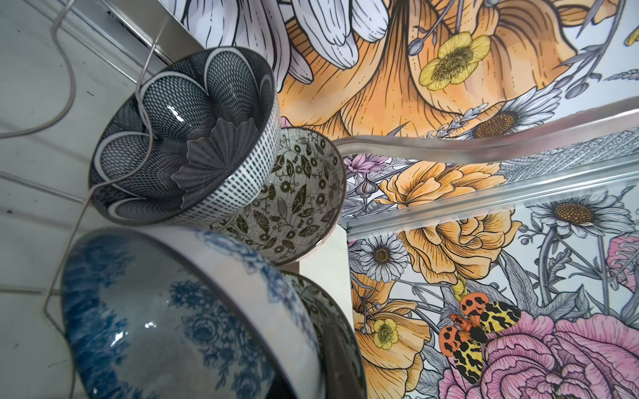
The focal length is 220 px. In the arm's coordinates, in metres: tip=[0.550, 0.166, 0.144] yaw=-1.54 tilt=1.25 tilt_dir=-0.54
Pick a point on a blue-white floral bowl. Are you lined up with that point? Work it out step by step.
Blue-white floral bowl: pixel (165, 318)
Where the gripper would land, going straight down: (212, 337)
Offset right in the image: about -0.020 m
Offset up in the image: about 0.010 m
Image right, in the arm's axes = (cos(yaw), sin(yaw)) = (cos(-1.54), sin(-1.54)) = (0.031, -1.000)
Image up, in the arm's axes = (-sin(yaw), cos(yaw)) = (1.000, 0.031)
Move = offset right * image right + offset up * image up = -0.020 * (0.031, -1.000) + 0.010 * (1.000, 0.031) = (0.009, 0.020) m
New position = tip + move = (0.550, 0.166) + (0.009, 0.020) = (0.559, 0.186) m
Length of the move = sqrt(0.009^2 + 0.020^2) = 0.022 m
Lined up (within 0.02 m)? 0.022 >= 0.02, so no
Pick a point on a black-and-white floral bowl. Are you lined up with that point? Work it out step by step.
Black-and-white floral bowl: pixel (297, 200)
Where the gripper would land, going straight down: (212, 337)
Offset right in the image: about 0.068 m
Offset up in the image: about 0.111 m
Image right, in the arm's axes = (cos(yaw), sin(yaw)) = (cos(-1.54), sin(-1.54)) = (0.031, -1.000)
Image up, in the arm's axes = (-sin(yaw), cos(yaw)) = (1.000, 0.031)
Move = offset right * image right + offset up * image up = 0.068 * (0.031, -1.000) + 0.111 * (1.000, 0.031) = (0.113, -0.065) m
New position = tip + move = (0.550, 0.166) + (0.113, -0.065) = (0.663, 0.101) m
Length of the move = sqrt(0.113^2 + (-0.065)^2) = 0.130 m
Lined up (within 0.02 m)? 0.130 >= 0.02, so no
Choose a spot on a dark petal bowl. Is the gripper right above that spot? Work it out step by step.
Dark petal bowl: pixel (186, 138)
Where the gripper would land, going straight down: (212, 337)
Offset right in the image: about -0.031 m
Offset up in the image: about 0.122 m
Image right, in the arm's axes = (cos(yaw), sin(yaw)) = (cos(-1.54), sin(-1.54)) = (0.031, -1.000)
Image up, in the arm's axes = (-sin(yaw), cos(yaw)) = (1.000, 0.031)
Move = offset right * image right + offset up * image up = -0.031 * (0.031, -1.000) + 0.122 * (1.000, 0.031) = (0.121, 0.035) m
New position = tip + move = (0.550, 0.166) + (0.121, 0.035) = (0.671, 0.201) m
Length of the move = sqrt(0.121^2 + 0.035^2) = 0.126 m
Lined up (within 0.02 m)? 0.126 >= 0.02, so no
